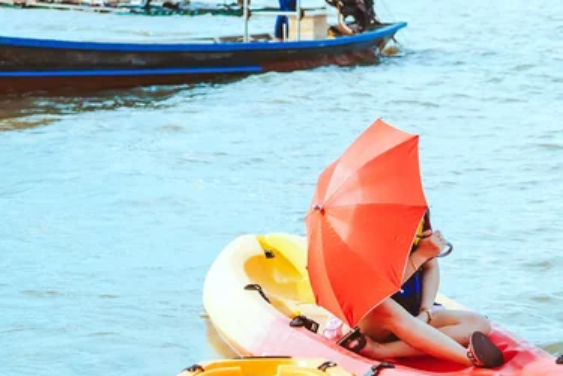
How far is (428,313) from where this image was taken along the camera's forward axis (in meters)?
5.24

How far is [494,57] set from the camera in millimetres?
20707

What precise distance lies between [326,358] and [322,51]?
1249 centimetres

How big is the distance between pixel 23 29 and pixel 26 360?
20314mm

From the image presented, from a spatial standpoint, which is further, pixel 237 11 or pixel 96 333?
pixel 237 11

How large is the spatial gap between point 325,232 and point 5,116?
33.8 feet

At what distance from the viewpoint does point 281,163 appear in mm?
11614

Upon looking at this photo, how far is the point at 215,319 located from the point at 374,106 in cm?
940

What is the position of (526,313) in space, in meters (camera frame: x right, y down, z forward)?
(1.45, 0.74, 6.86)

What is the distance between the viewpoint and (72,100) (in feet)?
51.2

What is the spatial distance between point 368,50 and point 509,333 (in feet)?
44.5

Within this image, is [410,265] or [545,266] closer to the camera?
[410,265]

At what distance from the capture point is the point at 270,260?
6660 mm

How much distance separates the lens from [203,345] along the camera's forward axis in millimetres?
6391

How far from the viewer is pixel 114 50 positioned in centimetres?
1548

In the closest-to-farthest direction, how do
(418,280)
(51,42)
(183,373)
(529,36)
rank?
(183,373) → (418,280) → (51,42) → (529,36)

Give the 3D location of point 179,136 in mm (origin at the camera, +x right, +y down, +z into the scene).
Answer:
(-1181, -599, 13334)

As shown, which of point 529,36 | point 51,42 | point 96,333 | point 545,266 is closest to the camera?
point 96,333

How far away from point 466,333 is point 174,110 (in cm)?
1020

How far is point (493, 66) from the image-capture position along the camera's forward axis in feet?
63.6

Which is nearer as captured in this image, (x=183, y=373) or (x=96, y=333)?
(x=183, y=373)

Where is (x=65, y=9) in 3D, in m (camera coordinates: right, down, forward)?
(-5.45, -4.48, 29.06)

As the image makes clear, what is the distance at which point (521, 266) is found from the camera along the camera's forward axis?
306 inches
